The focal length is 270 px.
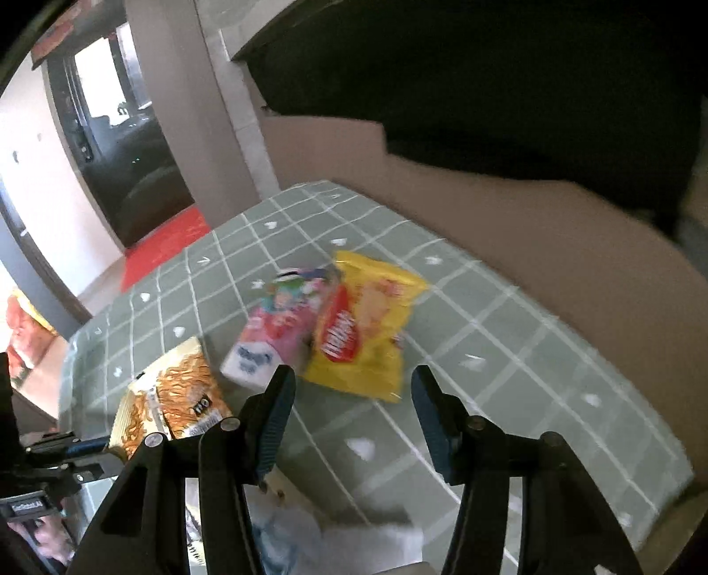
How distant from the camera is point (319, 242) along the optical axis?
29.4 centimetres

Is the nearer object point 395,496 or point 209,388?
point 395,496

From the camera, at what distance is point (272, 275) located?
26.8 cm

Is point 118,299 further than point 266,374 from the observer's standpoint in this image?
Yes

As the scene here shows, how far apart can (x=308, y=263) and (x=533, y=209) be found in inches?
8.38

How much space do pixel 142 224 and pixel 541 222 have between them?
1.959 meters

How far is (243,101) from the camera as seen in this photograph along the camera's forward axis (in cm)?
50.8

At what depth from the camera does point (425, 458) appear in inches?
5.45

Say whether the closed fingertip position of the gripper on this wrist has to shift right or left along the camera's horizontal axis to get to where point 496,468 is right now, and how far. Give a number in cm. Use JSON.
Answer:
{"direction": "right", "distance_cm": 3.3}

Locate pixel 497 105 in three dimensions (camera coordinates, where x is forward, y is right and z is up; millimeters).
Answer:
(127, 96, 128)

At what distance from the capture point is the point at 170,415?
15.9cm

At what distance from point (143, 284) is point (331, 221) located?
27.5cm

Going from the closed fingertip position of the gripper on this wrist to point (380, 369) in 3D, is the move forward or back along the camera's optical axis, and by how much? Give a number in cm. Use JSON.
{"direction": "forward", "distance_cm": 4.3}

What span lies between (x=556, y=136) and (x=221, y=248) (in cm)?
35.9

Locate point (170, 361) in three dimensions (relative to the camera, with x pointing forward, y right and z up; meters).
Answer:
(0.198, -0.161, -0.055)

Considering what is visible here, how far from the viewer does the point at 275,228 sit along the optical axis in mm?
326

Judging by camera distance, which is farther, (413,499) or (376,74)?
(376,74)

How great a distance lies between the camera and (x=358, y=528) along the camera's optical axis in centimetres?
11.4

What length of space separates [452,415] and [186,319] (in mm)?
262

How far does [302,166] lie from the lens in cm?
49.5

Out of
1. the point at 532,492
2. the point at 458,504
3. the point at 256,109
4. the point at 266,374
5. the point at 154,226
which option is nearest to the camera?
the point at 532,492

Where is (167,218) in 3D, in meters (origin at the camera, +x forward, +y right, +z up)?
(1.525, -1.292, 0.565)

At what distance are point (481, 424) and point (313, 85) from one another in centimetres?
39.9

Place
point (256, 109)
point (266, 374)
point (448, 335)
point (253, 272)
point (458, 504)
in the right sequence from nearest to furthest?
point (458, 504)
point (266, 374)
point (448, 335)
point (253, 272)
point (256, 109)

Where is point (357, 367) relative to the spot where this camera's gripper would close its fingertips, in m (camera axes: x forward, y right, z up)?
(0.043, 0.002, -0.007)

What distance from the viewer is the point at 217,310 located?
0.802ft

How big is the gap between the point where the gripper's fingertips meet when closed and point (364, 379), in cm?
4.4
